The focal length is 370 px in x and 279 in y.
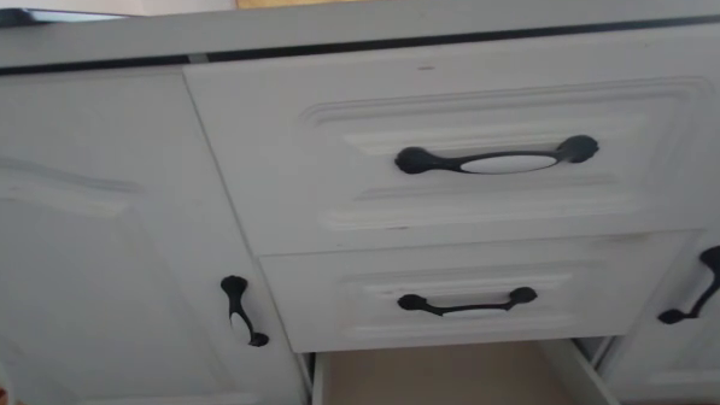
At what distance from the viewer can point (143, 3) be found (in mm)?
2020

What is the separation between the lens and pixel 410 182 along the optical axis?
0.28m

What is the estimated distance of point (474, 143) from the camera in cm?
26.6

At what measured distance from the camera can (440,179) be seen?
0.28 m

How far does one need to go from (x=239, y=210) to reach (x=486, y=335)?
0.36m

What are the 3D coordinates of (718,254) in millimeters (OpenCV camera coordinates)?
(342, 68, 363)

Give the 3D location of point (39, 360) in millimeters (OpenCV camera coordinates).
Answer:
(-407, 267, 441)

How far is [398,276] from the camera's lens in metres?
0.36

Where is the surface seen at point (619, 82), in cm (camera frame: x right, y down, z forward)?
(16.2, -9.9, 24.8)

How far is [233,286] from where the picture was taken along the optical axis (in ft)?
1.17

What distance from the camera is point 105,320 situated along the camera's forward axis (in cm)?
39.9

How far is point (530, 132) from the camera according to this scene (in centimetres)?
26.4

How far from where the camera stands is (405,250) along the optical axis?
1.088 feet
